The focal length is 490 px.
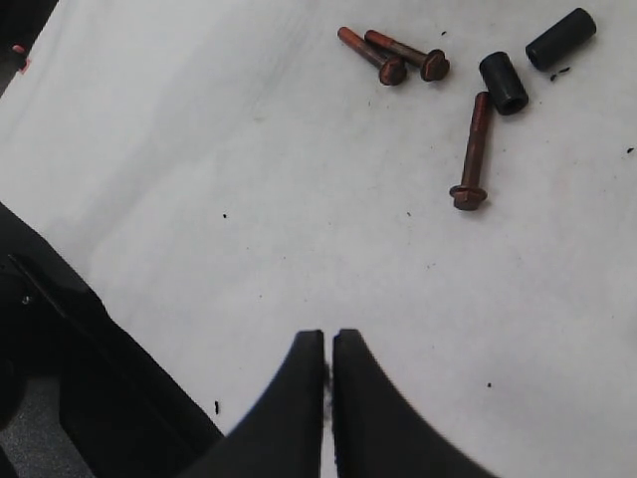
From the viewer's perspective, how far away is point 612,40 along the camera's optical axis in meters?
0.28

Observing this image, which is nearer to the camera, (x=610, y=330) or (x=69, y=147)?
(x=610, y=330)

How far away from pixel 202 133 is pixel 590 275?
1.030 ft

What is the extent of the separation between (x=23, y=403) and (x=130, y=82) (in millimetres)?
315

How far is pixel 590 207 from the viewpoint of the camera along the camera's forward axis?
0.26 metres

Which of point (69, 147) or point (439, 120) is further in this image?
point (69, 147)

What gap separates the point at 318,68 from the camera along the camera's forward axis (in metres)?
0.38

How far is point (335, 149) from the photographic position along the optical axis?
0.35 m

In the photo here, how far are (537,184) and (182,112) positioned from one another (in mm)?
311

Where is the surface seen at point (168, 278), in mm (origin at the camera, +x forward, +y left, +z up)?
(392, 125, -49)

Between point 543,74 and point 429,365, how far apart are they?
0.18 meters

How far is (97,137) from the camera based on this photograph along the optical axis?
49.7 cm

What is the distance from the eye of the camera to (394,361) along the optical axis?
0.28 m

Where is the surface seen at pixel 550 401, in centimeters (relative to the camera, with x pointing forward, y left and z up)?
(24.2, -11.1, -9.0)

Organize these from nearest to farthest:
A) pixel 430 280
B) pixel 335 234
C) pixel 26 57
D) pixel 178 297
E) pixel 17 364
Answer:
pixel 430 280
pixel 335 234
pixel 178 297
pixel 17 364
pixel 26 57

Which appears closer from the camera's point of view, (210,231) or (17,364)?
(210,231)

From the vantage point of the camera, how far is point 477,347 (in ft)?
0.87

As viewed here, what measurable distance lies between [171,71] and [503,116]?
31.8cm

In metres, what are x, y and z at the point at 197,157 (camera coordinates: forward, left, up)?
(0.418, 0.109, 0.051)

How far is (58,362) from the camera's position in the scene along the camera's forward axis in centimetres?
42.4

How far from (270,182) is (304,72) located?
0.09 meters

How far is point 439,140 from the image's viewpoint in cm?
31.4

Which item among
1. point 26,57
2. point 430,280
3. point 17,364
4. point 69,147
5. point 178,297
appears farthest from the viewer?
point 26,57
